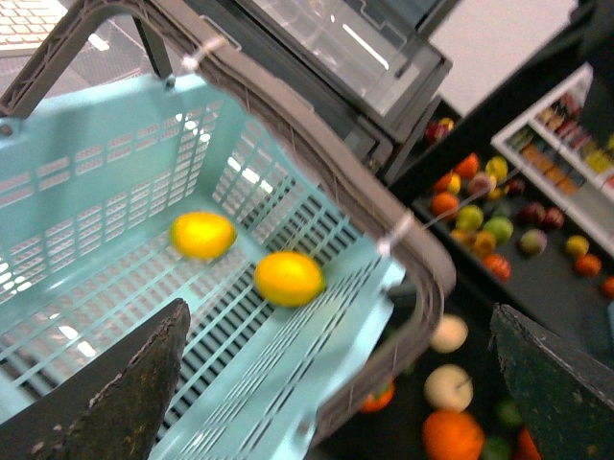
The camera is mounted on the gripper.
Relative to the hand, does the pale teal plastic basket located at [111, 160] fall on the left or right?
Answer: left
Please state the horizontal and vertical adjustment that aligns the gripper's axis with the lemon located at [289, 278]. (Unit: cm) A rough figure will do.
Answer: left by 3 cm, then down by 21 cm
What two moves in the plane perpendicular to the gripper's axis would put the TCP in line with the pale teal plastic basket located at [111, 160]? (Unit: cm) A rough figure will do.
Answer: left by 18 cm, then down by 4 cm
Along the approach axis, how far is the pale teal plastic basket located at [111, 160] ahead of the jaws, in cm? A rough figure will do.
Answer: approx. 25 cm
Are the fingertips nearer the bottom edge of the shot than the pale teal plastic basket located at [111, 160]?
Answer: yes
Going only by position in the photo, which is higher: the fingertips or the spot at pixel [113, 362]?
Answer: the fingertips
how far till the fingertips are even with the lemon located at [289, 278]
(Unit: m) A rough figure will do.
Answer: approx. 0.29 m
